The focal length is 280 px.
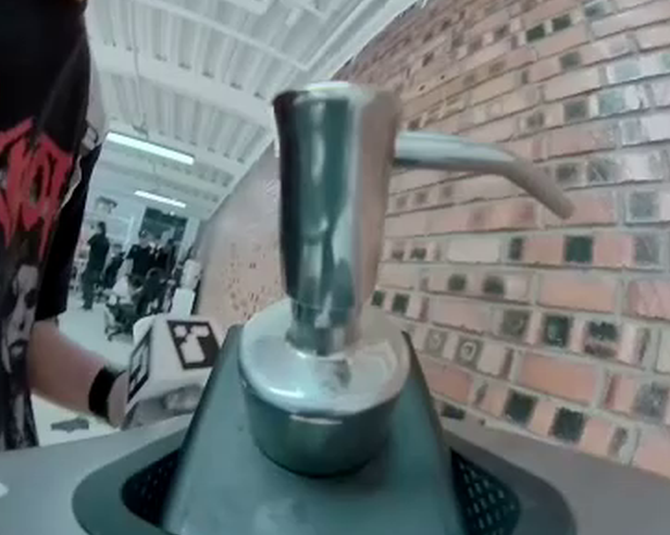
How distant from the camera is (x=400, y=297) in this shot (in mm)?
616

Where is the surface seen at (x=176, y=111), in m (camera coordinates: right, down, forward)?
(-1.845, -1.853, 2.810)

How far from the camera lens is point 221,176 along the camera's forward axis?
4294 mm

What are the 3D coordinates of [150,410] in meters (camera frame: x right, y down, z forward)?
(-0.147, 0.113, 0.183)

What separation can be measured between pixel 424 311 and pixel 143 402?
49.6 centimetres

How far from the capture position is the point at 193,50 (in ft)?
6.00

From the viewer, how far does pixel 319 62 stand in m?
1.41

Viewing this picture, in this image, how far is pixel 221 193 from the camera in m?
4.49

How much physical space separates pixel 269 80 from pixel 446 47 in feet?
6.57

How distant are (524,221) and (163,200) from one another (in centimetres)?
528.0

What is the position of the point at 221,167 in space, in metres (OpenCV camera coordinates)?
(-1.677, -1.496, 3.873)

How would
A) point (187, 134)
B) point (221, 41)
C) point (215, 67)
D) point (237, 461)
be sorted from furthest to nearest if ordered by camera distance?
point (187, 134) → point (215, 67) → point (221, 41) → point (237, 461)

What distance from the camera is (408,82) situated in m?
0.79

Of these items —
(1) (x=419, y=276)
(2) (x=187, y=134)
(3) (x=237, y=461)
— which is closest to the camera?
(3) (x=237, y=461)

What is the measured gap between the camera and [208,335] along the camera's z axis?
244 millimetres

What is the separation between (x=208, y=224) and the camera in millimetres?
4591

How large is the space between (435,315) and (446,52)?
0.72 metres

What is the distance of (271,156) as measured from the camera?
218.6 cm

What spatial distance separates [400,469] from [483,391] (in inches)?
16.73

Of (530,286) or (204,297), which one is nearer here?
(530,286)

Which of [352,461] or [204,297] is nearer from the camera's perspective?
[352,461]

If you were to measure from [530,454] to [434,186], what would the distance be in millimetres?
618

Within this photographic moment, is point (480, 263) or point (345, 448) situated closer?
point (345, 448)
